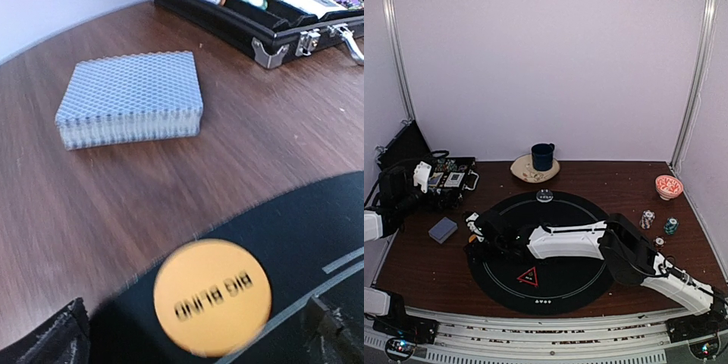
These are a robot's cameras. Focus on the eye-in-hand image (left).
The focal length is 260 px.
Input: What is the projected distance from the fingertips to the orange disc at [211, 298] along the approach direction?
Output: 9 millimetres
